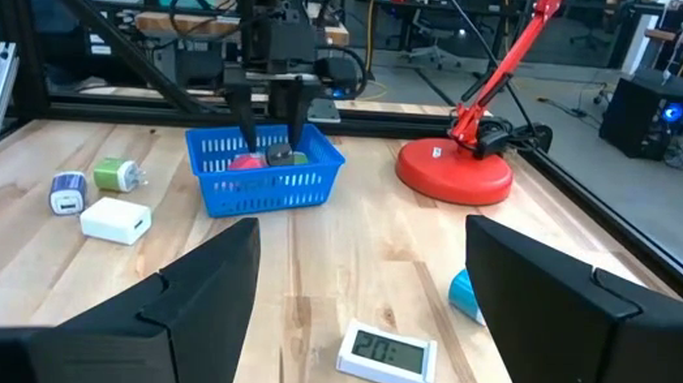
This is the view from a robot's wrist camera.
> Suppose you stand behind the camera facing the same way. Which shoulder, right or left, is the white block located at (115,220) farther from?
Right
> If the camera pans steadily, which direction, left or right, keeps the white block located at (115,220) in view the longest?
Left
